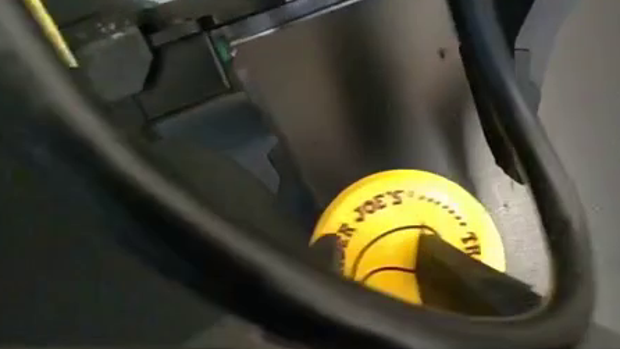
Q: Say the depth of the spot at pixel x=423, y=17. Roughly is fine.
A: 9 in
Q: What's the depth to the spot at pixel x=604, y=257? Roughly is fine.
A: 8 in
Q: What's the depth of the spot at pixel x=605, y=271 in this frame? Roughly is fine.
A: 8 in
Q: what is distance of the spot at pixel x=492, y=189 to the camera
Roughly is fine.
A: 8 in
Q: the spot at pixel x=82, y=289 vs the spot at pixel x=598, y=210, which is further away
A: the spot at pixel x=82, y=289
Q: distance camera the spot at pixel x=584, y=295
Roughly is fine.
A: 3 in
